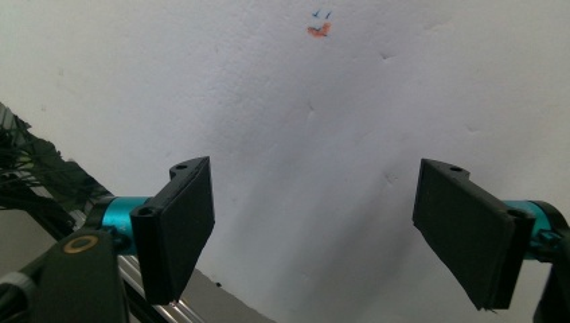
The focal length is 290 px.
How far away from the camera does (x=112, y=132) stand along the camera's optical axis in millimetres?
167

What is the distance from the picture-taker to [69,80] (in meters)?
0.171

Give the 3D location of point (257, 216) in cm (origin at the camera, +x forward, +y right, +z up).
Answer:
(14.8, -1.4, -2.7)

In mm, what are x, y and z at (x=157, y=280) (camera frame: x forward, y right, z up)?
(69, -30, -28)

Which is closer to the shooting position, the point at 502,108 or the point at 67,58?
the point at 502,108

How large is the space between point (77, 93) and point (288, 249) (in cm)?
15.2

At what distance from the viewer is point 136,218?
6.6 centimetres

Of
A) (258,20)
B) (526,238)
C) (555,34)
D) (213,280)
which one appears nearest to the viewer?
(526,238)

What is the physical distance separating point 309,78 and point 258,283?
10.7 cm

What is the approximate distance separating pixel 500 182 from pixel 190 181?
0.115 metres

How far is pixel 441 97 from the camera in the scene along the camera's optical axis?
114mm

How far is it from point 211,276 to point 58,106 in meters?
0.138

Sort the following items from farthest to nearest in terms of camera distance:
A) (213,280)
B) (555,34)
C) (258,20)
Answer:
(213,280) → (258,20) → (555,34)

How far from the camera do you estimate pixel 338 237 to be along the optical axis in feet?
0.449

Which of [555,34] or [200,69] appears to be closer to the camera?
[555,34]

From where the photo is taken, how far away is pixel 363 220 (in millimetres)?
132

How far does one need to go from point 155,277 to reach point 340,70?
101 mm

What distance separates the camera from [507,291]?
2.63 inches

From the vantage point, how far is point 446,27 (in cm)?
11.0

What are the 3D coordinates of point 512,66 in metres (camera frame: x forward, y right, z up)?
(0.106, 0.083, 0.035)

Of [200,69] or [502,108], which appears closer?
[502,108]

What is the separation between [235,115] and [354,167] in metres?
0.061

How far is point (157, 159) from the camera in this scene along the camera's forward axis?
0.160 m
